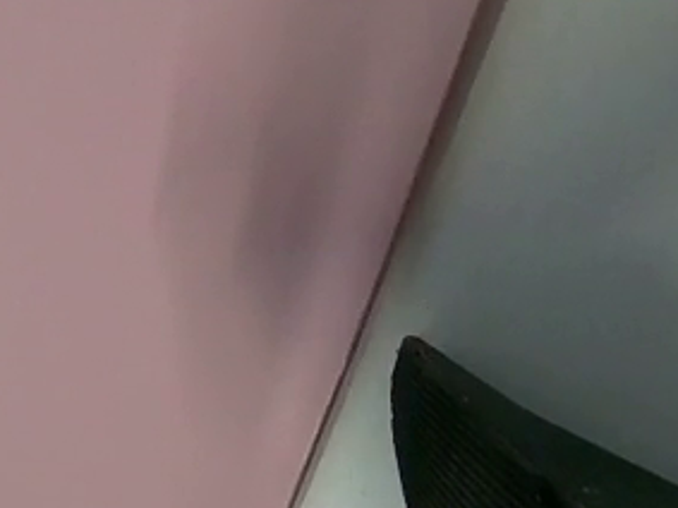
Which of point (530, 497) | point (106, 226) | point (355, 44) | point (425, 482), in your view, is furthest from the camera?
point (106, 226)

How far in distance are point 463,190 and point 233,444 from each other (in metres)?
0.073

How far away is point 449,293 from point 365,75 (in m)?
0.039

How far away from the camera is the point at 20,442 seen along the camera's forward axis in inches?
9.56

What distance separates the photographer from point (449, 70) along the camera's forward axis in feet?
0.484

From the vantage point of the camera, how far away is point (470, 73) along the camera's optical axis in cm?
14.5

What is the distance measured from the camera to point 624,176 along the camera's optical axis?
0.132 metres

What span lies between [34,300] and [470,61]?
13.7 centimetres

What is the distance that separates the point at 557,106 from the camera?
13.7 cm

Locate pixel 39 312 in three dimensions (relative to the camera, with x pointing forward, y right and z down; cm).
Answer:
(23.1, -7.6, 1.5)

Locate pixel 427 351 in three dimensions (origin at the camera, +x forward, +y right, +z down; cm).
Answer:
(13.9, 1.2, 1.4)

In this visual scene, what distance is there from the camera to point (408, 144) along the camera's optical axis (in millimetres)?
154

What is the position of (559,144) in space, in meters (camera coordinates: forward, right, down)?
(0.137, 0.030, -0.015)

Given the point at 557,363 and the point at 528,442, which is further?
the point at 557,363

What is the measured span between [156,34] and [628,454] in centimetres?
12.1

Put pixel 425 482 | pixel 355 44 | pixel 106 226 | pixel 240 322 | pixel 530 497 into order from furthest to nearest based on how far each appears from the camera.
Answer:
pixel 106 226
pixel 240 322
pixel 355 44
pixel 425 482
pixel 530 497

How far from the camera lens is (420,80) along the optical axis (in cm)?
15.1

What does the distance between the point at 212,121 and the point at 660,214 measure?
88 mm

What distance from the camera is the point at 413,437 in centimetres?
13.9

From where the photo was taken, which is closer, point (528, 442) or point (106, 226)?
point (528, 442)

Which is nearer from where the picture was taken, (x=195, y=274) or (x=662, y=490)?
(x=662, y=490)

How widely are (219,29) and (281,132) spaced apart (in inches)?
1.03

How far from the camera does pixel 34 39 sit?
0.224m
